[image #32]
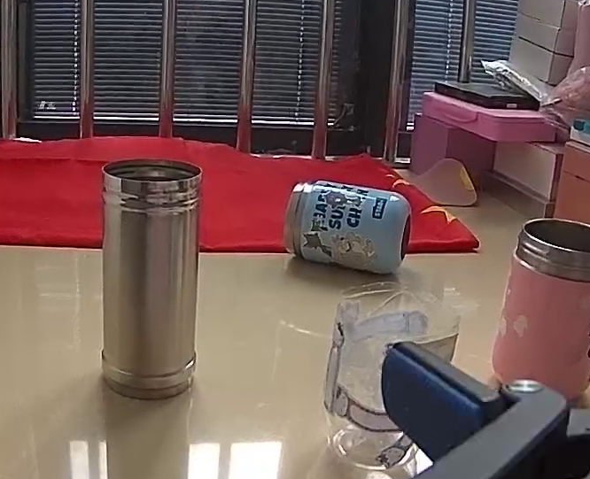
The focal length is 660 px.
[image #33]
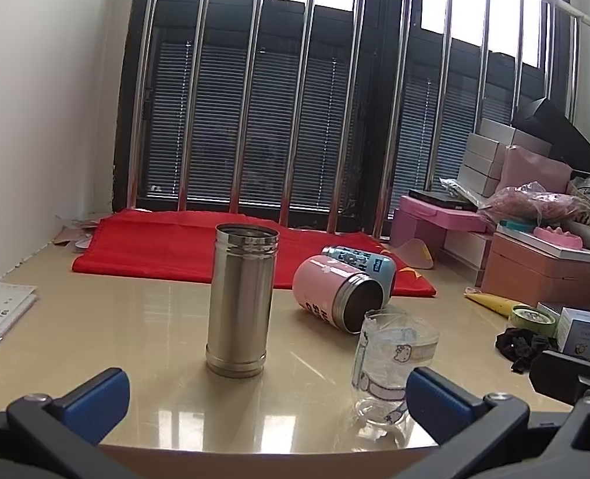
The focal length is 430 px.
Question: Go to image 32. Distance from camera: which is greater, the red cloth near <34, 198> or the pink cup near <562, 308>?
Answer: Probably the red cloth.

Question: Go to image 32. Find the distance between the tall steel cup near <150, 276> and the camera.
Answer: It's 40.0 centimeters away.

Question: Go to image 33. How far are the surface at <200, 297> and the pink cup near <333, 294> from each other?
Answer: Looks like 20.7 centimeters.

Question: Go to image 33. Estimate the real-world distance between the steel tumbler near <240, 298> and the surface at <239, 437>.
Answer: approx 13.4 centimeters

